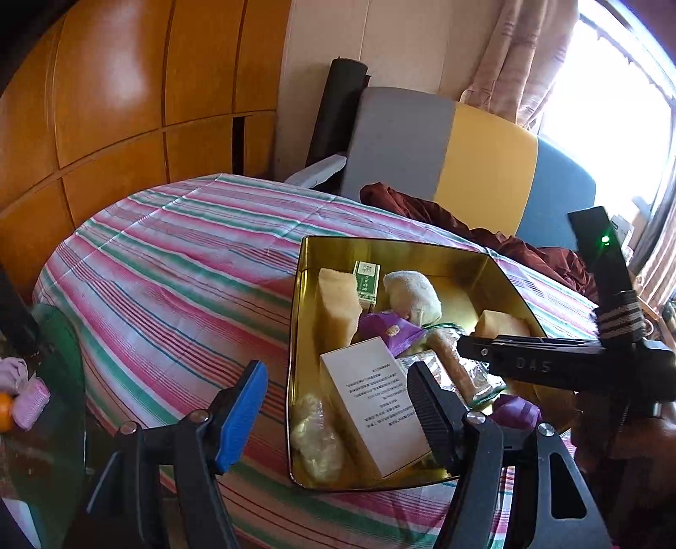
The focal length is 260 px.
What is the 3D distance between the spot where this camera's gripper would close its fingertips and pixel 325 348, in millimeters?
106

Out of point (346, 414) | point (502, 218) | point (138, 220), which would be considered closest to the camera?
point (346, 414)

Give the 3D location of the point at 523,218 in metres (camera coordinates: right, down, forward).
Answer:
(0.766, -0.310, 0.829)

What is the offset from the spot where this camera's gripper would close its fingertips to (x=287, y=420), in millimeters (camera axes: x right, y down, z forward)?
(-30, 43, 14)

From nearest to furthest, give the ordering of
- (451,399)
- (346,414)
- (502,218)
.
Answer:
(451,399), (346,414), (502,218)

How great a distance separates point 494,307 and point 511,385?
0.127 meters

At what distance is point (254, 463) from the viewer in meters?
0.163

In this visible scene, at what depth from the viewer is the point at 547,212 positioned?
2.549 feet

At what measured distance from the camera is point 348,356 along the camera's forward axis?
0.601ft

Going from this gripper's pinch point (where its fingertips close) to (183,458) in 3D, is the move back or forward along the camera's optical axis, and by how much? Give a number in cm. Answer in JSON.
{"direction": "back", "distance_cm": 7.9}

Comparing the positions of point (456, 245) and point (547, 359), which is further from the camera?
point (456, 245)

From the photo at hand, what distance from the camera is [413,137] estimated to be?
0.852 m

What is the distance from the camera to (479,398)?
0.191 meters

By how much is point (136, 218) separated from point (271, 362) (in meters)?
0.478

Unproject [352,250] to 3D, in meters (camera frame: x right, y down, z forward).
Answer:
(0.021, -0.058, 0.339)

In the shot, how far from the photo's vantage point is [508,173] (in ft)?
2.558

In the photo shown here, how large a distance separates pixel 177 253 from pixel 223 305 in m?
0.151

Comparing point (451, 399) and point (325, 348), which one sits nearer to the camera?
point (451, 399)

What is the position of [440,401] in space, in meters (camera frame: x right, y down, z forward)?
(0.037, 0.039, 0.083)

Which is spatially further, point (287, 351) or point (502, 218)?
point (502, 218)

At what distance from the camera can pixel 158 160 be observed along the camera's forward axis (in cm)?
62.0

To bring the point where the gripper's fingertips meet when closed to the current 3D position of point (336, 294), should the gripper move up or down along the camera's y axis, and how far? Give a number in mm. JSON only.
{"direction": "up", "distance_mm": 35}

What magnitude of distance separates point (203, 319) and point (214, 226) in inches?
8.71

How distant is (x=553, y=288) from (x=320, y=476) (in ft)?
1.898

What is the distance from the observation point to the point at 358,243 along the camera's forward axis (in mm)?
334

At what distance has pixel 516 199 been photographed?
2.653ft

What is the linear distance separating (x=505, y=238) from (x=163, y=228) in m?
0.719
